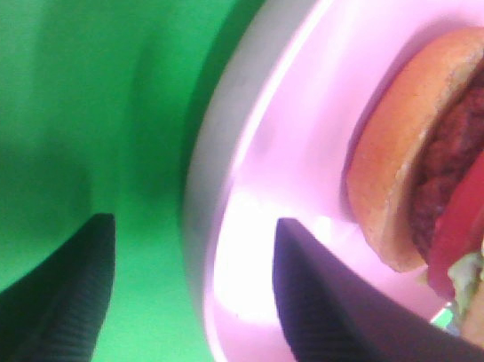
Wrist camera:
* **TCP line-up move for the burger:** 73 mm right, 6 mm up
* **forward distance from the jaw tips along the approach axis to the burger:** 33 mm
